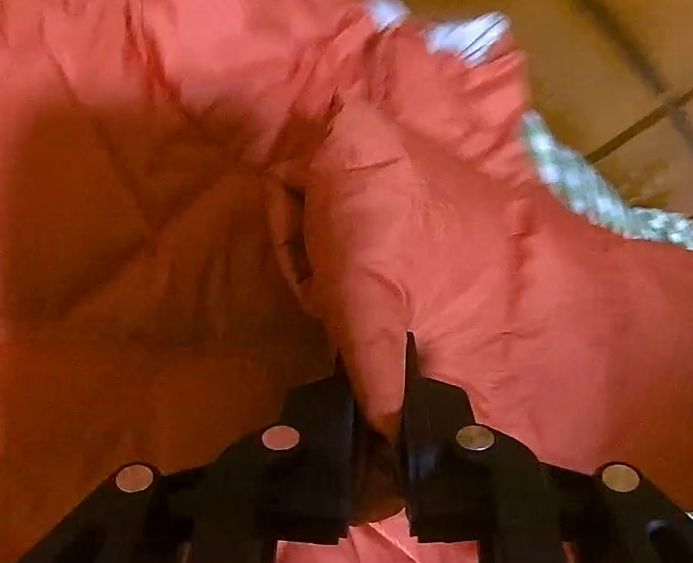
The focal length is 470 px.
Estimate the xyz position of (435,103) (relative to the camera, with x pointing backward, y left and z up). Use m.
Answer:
(-0.186, -0.037, 0.075)

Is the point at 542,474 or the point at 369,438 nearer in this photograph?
the point at 542,474

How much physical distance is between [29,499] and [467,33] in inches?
11.01

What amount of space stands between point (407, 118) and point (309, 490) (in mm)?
147

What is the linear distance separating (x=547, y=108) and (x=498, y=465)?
0.451m

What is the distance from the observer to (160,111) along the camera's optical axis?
0.139 m

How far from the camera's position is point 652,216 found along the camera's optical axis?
629mm

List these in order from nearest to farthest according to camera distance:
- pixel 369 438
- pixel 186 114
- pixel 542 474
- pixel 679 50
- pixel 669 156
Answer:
1. pixel 542 474
2. pixel 369 438
3. pixel 186 114
4. pixel 679 50
5. pixel 669 156

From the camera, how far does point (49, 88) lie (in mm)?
110

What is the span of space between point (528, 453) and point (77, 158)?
134 mm

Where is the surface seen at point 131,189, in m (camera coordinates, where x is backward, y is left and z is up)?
(-0.128, 0.064, 0.026)

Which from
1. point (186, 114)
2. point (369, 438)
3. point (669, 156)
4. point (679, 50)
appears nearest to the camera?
point (369, 438)

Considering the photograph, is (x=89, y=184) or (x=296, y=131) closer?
(x=89, y=184)

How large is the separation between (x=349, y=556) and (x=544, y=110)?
1.473ft

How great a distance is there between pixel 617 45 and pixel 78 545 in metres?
0.494

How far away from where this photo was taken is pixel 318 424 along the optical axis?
8.7 cm

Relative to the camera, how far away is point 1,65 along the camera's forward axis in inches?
3.85

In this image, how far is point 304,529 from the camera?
0.068m

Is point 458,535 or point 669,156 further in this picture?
point 669,156

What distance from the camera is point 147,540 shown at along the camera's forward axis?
0.200ft

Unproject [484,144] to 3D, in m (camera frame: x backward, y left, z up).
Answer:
(-0.203, -0.063, 0.062)

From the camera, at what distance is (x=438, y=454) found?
7.8 cm

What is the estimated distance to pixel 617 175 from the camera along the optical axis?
1.846 feet
